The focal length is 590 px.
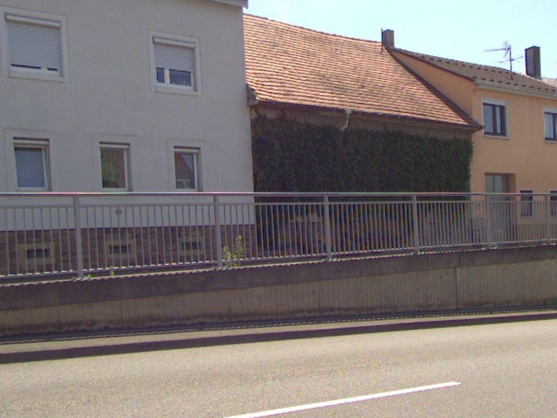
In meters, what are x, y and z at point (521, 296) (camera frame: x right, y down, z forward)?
(6.13, 2.15, 15.24)

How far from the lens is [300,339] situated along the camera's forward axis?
945 cm

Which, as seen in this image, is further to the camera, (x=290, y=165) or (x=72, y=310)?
(x=290, y=165)

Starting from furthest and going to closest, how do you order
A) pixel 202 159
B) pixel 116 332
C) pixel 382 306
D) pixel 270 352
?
pixel 202 159 → pixel 382 306 → pixel 116 332 → pixel 270 352

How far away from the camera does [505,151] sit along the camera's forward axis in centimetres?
2674

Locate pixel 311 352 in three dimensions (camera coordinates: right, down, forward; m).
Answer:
(0.46, 1.96, 8.29)

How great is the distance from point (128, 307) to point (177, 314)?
2.87ft

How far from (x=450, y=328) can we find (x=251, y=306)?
12.2 ft

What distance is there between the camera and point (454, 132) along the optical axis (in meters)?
24.9

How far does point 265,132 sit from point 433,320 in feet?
28.6

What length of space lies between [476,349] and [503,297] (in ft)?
21.8

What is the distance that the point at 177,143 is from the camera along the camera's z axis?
1694cm

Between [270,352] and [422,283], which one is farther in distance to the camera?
[422,283]

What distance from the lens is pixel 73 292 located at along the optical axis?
28.8ft

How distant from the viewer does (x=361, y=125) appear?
21.4m

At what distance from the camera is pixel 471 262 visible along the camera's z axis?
14208mm

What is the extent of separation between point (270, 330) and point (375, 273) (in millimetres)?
3687

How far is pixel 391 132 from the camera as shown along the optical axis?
21953 millimetres

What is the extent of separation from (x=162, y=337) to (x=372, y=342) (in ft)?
10.6

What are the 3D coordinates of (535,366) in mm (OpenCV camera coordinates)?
(3281, 1939, 7649)

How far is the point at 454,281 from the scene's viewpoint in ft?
45.5

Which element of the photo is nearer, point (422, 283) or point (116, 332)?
point (116, 332)

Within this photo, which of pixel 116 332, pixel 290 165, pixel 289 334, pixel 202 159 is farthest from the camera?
pixel 290 165
